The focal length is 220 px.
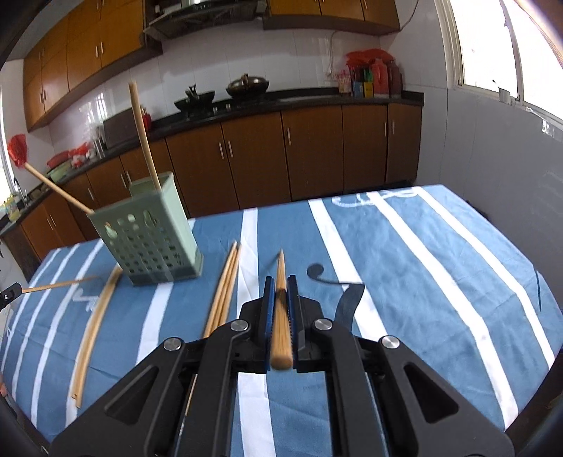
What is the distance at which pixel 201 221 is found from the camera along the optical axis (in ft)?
1.385

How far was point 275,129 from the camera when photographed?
1.290m

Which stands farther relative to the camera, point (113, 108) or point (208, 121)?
point (113, 108)

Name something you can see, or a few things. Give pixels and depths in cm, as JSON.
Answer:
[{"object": "blue-and-white tablecloth", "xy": [440, 267], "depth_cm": 25.1}]

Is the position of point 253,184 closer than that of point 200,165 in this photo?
No

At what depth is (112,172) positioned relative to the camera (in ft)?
3.857

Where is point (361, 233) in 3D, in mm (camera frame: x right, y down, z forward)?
(133, 8, 342)

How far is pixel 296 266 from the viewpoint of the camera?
300 mm

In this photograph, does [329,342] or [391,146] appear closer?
[329,342]

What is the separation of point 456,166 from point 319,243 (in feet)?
5.082

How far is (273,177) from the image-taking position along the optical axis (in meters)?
1.478

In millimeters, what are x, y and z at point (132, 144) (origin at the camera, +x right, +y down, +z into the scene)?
(-1010, -570, 1135)

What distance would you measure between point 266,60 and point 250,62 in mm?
136

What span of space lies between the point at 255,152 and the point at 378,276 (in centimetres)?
126.2

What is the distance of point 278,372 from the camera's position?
0.179 meters

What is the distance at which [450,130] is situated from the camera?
1106 mm

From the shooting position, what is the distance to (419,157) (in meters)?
1.549

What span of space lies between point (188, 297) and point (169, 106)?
189.4 centimetres
